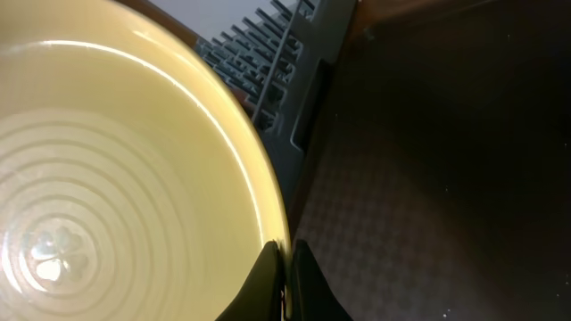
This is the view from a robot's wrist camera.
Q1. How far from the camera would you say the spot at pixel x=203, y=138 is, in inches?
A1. It's 4.8 in away.

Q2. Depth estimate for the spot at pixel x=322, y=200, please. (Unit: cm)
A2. Around 37.6 cm.

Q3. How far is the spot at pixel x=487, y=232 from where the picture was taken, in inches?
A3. The spot at pixel x=487, y=232 sits about 9.1 in away.

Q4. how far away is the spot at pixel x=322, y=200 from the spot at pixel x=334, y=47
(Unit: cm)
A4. Roughly 25.3 cm.

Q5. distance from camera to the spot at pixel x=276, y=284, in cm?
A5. The depth is 7.2 cm.

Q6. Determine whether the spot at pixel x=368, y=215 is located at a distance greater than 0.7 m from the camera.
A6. No

